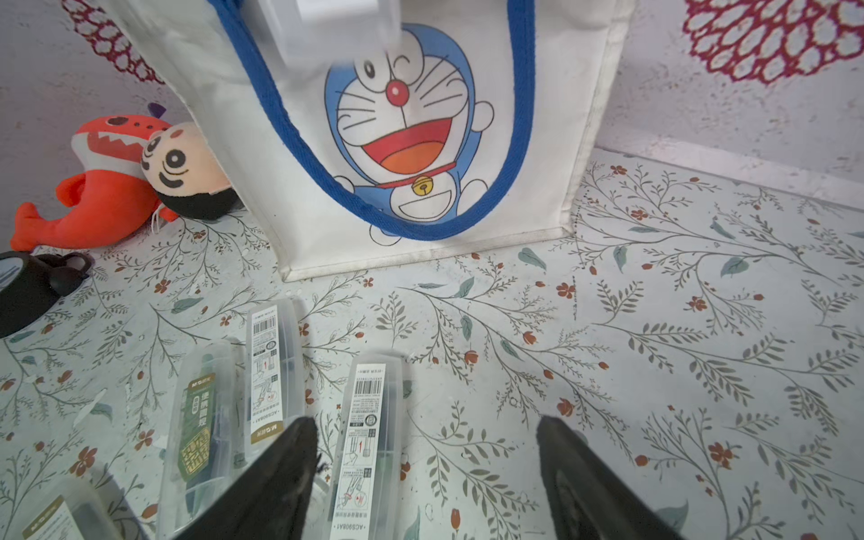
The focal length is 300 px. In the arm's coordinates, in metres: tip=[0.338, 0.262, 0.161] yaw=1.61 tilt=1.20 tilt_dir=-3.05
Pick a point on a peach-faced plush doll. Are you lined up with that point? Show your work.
Peach-faced plush doll: at (187, 178)
Spot straight below the gripper: (458, 500)
Gap right in the picture ≈ -0.292 m
Gap up in the picture ≈ 0.274 m
Picture right, in the arm's axes = (cos(yaw), sin(yaw)) = (cos(1.61), sin(1.61)) = (-0.039, 0.999)
Picture up, in the arm's axes = (-sin(yaw), cos(yaw)) = (-0.999, -0.039)
Move = gap right × picture right + gap up × picture up = -0.292 × (-0.039, 0.999) + 0.274 × (-0.999, -0.039) = (-0.262, -0.302) m
Goal = tip + move = (0.338, 0.262) + (-0.262, -0.302) = (0.076, -0.040) m
Distance to move = √((-0.262)² + (-0.302)²) = 0.400 m
Lined up (within 0.02 m)? 0.400 ≥ 0.02, so no
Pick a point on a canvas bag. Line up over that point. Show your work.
Canvas bag: at (415, 154)
Spot straight below the gripper: (458, 500)
Gap right in the picture ≈ -0.016 m
Gap up in the picture ≈ 0.203 m
Picture right, in the arm's axes = (cos(yaw), sin(yaw)) = (cos(1.61), sin(1.61)) = (-0.039, 0.999)
Picture up, in the arm's axes = (-sin(yaw), cos(yaw)) = (-0.999, -0.039)
Move = gap right × picture right + gap up × picture up = -0.016 × (-0.039, 0.999) + 0.203 × (-0.999, -0.039) = (-0.202, -0.024) m
Goal = tip + move = (0.338, 0.262) + (-0.202, -0.024) = (0.136, 0.238) m
Distance to move = √((-0.202)² + (-0.024)²) = 0.203 m
Already lined up (within 0.02 m)? 0.203 ≥ 0.02, so no
